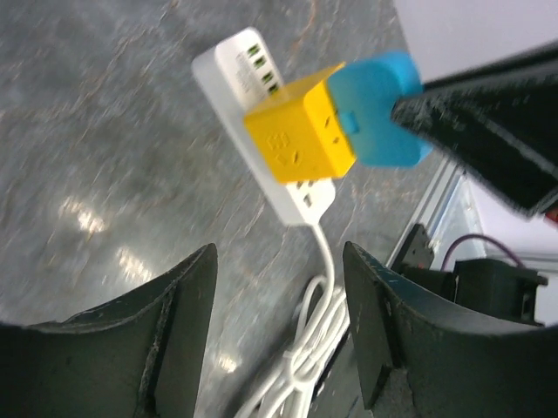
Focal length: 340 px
### Guess how far the point at (459,114) is from the lens.
15.7 cm

### Can you tell me which is farther away, the point at (282,406) or the point at (21,305)?
The point at (282,406)

### What is the Euclidean distance between the point at (21,305) and the point at (282,406)?
19.8 cm

### Looking at this photo, is the point at (98,93) or the point at (458,145) farther from where the picture was taken?
The point at (98,93)

### Find the distance between the point at (424,264) and the camera.
49.1 cm

